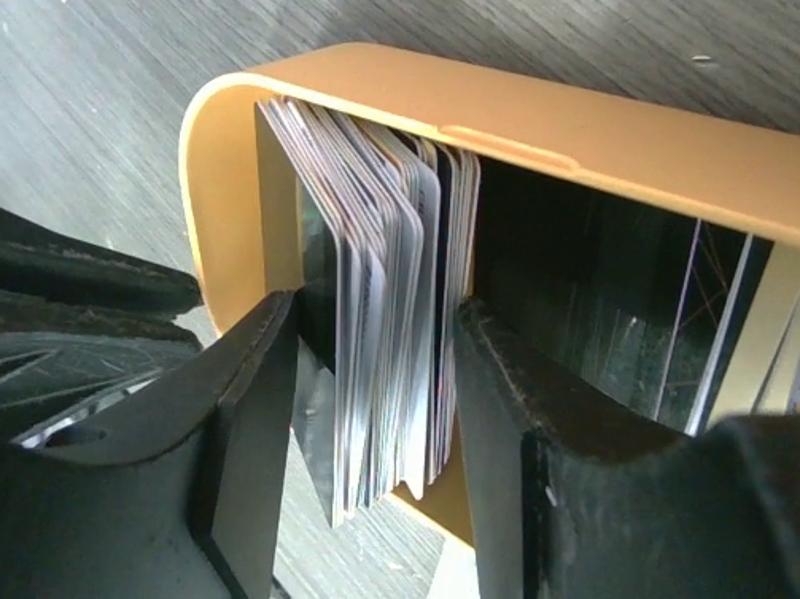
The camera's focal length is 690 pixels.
The horizontal offset in the image from the tool tip to the card holder at 773,202 is 5.7 centimeters to the right.
